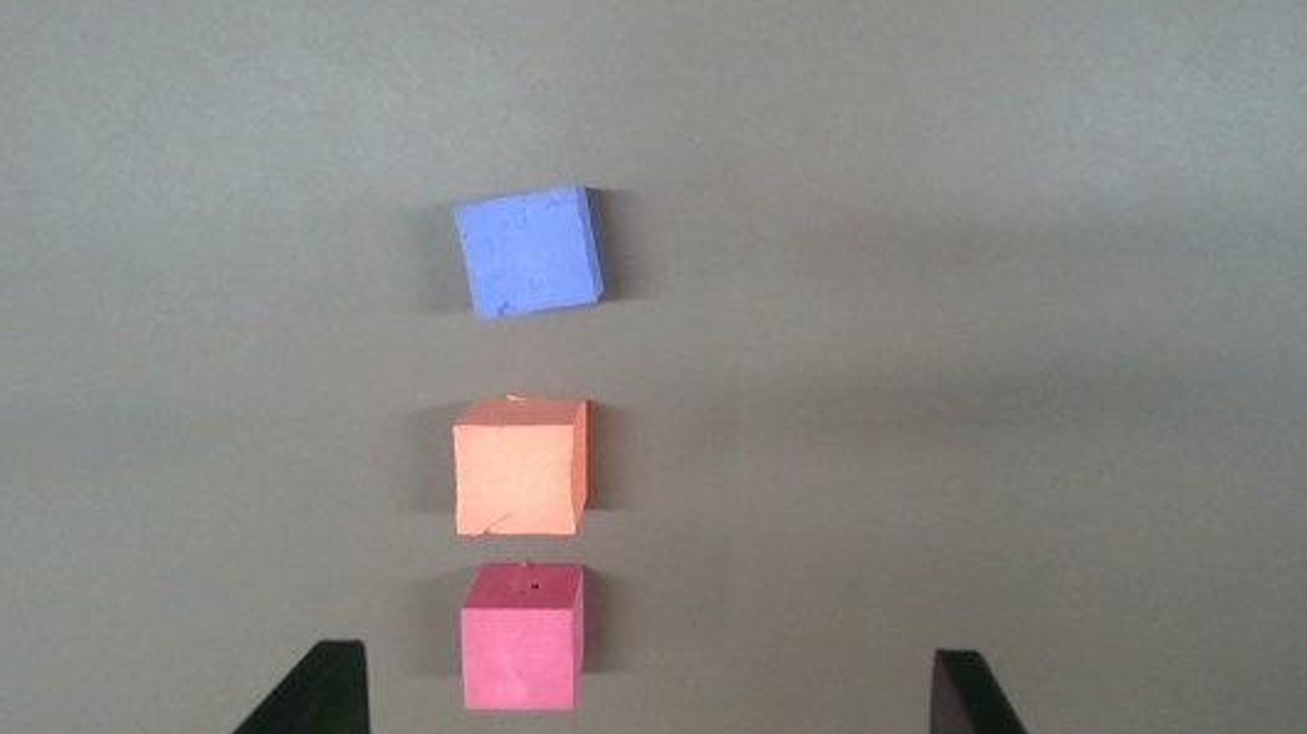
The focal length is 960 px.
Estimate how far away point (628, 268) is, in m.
0.541
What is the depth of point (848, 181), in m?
0.537
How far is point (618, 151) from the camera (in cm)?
52.9
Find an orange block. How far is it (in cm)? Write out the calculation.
Pixel: (520, 448)
Edges: (520, 399), (520, 532)
Size in the image = 532 - 399 = 133 px
Real size ≈ 7.3 cm
Depth = focal length · real size / size in the image = 960 · 7.3 / 133 = 52.7 cm
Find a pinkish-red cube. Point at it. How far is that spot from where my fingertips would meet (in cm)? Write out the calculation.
Where the fingertips would meet: at (651, 703), depth ≈ 16.4 cm
Pinkish-red cube: at (525, 604), depth ≈ 52.0 cm
Ahead = object depth - fingertip depth = 52.0 - 16.4 = 35.6 cm
Right of the fingertips ≈ -9.1 cm
Down from the fingertips ≈ 8.0 cm
Distance = √(ahead² + right² + down²) = √(35.6² + (-9.1)² + 8.0²) = 37.6 cm
